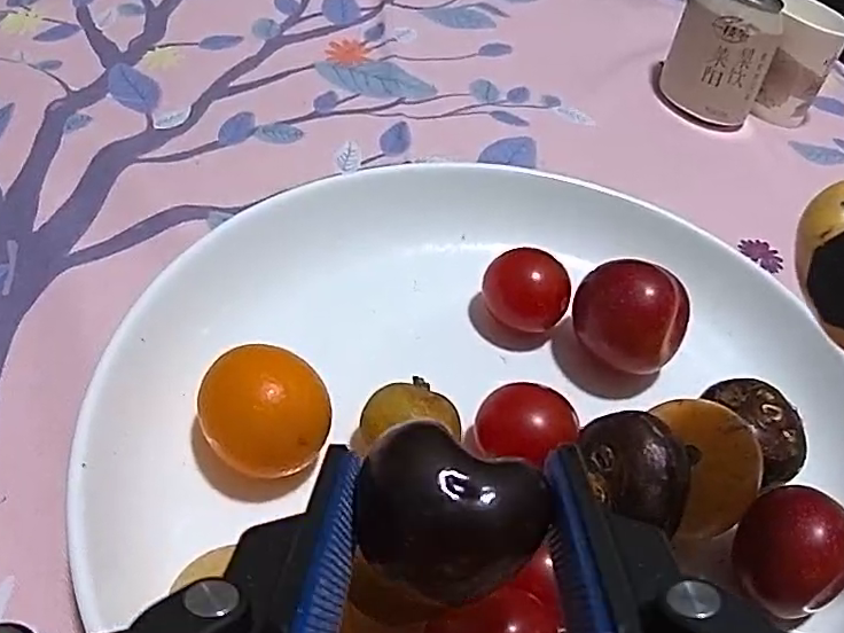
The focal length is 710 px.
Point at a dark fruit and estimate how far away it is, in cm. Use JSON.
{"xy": [444, 523], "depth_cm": 10.4}
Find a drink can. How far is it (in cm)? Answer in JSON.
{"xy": [724, 47], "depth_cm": 38.8}
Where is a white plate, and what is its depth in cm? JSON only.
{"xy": [360, 275], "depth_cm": 24.9}
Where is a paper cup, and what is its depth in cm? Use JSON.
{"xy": [813, 32], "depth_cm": 39.5}
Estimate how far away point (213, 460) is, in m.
0.191
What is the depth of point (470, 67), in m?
0.407
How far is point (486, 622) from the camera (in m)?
0.138
